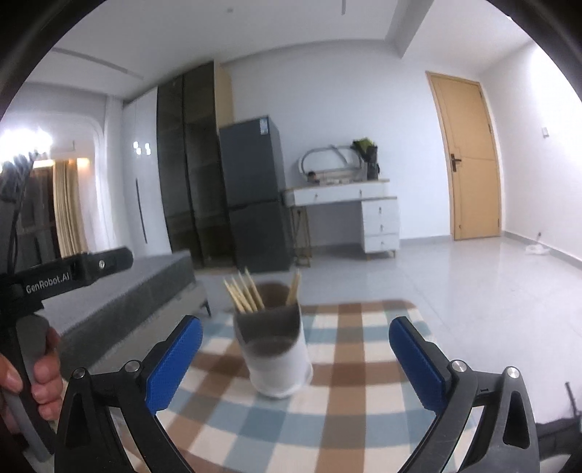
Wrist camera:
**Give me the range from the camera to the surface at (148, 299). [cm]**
81.9 cm.

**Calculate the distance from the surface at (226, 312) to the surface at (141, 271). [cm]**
65.4 cm.

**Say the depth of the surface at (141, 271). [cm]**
93.9 cm.

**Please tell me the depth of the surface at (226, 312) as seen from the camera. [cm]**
64.4 cm.

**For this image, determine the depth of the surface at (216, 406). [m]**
0.301 m.

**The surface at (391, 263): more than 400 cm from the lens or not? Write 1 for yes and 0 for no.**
0

